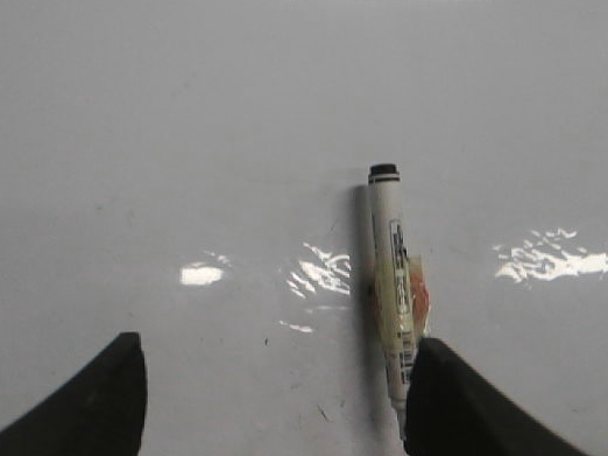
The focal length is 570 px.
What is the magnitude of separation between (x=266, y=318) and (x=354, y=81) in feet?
0.422

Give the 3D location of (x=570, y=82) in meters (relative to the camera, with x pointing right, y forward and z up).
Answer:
(0.149, 0.330, 0.082)

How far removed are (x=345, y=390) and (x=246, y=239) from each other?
8.9 centimetres

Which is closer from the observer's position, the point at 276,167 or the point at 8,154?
the point at 8,154

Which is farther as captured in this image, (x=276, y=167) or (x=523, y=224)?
(x=523, y=224)

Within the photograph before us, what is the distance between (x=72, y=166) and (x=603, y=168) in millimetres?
284

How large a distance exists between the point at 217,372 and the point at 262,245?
0.063 metres

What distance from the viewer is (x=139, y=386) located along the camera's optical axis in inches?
4.14

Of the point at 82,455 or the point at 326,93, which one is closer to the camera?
the point at 82,455

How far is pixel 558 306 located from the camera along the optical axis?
322 millimetres

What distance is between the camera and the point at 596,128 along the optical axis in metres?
0.333

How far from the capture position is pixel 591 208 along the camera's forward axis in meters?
0.330

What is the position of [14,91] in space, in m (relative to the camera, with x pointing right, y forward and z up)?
(-0.129, 0.252, 0.061)

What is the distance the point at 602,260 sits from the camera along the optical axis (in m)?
0.331

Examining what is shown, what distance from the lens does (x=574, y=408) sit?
32.2cm

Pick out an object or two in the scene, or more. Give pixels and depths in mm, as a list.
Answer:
- marker (395, 294): 271 mm

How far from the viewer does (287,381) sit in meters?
0.280

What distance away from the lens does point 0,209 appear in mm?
249
